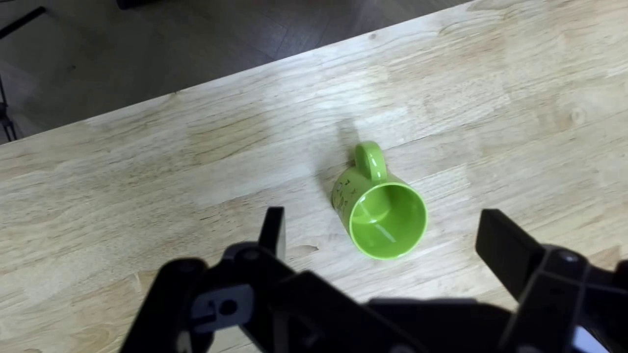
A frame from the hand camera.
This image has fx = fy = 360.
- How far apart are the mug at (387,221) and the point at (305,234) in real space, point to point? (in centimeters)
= 11
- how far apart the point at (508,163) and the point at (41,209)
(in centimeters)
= 58
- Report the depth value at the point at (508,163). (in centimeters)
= 48
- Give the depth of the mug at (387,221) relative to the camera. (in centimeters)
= 45
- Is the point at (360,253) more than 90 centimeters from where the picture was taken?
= Nope.
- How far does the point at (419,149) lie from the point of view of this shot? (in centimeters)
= 46
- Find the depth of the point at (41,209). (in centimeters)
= 41
